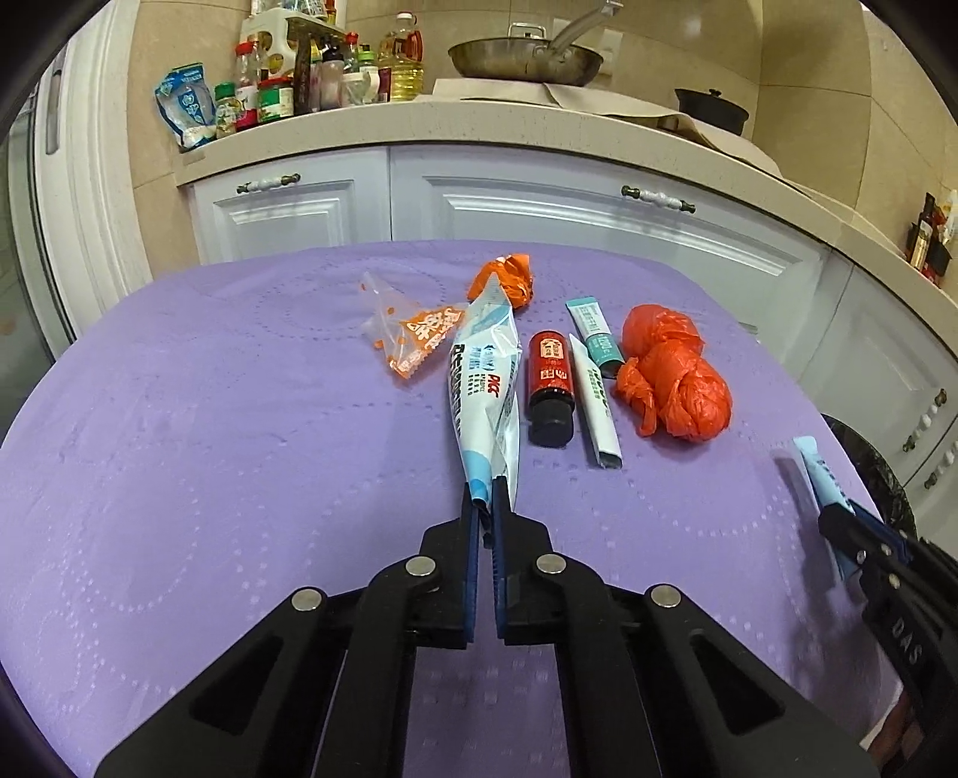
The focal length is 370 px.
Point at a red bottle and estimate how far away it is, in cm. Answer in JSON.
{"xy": [548, 383], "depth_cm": 18.0}
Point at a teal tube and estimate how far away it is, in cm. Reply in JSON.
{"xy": [592, 330], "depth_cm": 23.8}
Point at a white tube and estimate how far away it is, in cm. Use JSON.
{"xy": [595, 407], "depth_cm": 17.7}
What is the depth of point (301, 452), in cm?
16.1
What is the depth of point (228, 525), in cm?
12.7
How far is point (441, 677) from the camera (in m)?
0.10
